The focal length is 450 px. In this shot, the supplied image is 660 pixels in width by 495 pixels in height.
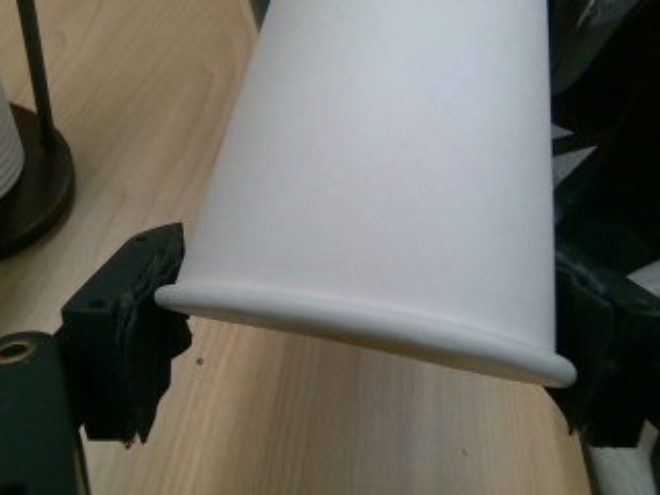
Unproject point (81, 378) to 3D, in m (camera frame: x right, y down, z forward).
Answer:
(-0.037, 0.020, 0.064)

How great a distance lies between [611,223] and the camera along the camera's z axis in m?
0.335

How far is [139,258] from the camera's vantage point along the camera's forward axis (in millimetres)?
77

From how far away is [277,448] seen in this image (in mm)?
182

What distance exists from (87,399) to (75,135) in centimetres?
22.8

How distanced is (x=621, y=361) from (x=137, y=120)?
10.69 inches

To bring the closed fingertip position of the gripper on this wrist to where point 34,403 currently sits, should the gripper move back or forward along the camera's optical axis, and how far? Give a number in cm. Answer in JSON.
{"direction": "back", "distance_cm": 6.1}

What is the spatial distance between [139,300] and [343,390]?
5.99 inches

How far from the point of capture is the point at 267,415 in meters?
0.188

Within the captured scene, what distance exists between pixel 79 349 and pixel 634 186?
0.365 meters

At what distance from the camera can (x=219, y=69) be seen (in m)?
0.320

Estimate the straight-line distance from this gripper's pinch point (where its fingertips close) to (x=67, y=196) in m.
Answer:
0.169

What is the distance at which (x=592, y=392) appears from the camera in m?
0.071

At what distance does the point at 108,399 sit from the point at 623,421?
0.079m

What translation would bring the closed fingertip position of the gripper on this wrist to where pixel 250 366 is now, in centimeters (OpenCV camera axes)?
(-3.7, 5.1, 8.7)

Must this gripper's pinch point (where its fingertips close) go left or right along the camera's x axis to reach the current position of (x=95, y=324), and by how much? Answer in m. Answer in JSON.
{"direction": "left", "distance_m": 0.035}

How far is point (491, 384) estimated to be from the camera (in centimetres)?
23.3

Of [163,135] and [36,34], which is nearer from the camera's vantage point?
[36,34]

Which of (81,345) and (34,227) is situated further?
(34,227)

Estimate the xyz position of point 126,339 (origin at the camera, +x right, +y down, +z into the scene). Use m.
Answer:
(-0.031, 0.014, 0.066)

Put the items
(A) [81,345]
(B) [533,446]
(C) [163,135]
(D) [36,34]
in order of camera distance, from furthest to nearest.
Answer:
(C) [163,135] → (B) [533,446] → (D) [36,34] → (A) [81,345]

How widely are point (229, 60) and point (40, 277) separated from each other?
0.699ft

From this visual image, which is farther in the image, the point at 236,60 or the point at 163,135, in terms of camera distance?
the point at 236,60

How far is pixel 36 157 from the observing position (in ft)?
0.701

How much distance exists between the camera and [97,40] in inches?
11.79

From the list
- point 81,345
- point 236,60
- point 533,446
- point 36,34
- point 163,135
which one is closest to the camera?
point 81,345

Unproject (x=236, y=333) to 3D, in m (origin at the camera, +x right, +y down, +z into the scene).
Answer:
(-0.044, 0.040, 0.206)
